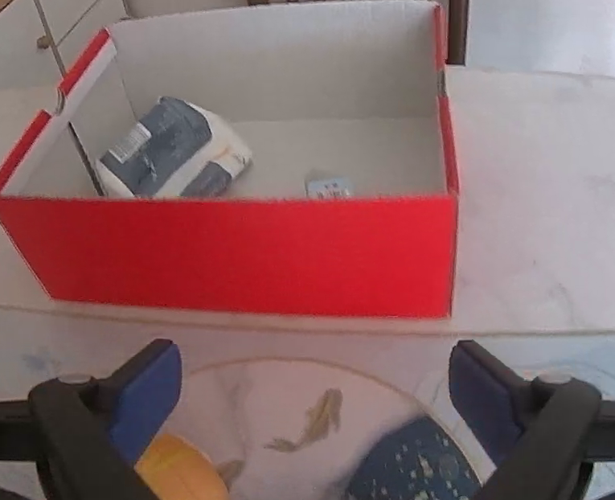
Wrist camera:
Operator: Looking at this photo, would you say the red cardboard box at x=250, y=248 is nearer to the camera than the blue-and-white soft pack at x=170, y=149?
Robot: yep
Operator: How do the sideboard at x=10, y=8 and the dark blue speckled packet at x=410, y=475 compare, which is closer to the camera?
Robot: the dark blue speckled packet
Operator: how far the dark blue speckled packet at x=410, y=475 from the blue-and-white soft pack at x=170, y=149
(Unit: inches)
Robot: about 11.1 in
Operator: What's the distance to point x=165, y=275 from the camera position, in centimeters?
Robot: about 36.0 cm
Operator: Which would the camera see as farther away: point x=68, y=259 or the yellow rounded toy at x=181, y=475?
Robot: point x=68, y=259
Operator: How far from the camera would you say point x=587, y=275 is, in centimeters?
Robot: about 36.7 cm
